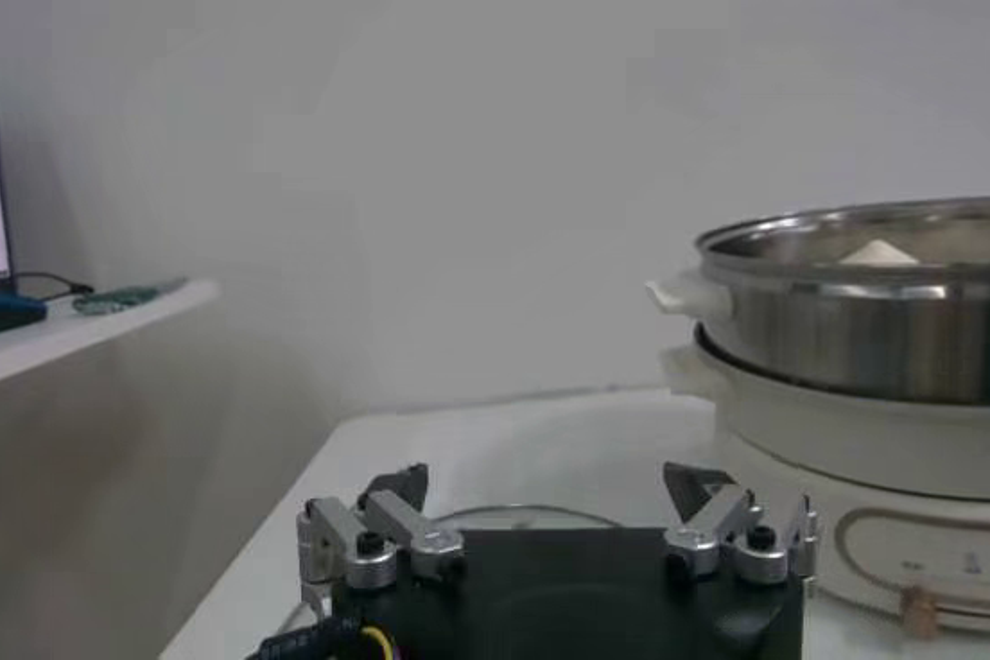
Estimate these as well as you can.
Operator: Would you mind estimating how wide the handle near [684, 295] is? Measure in inches. Format: JSON
Robot: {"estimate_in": 2.1}
Operator: What is the depth value of the handle near [684, 295]? Measure in inches. Format: JSON
Robot: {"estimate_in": 15.7}
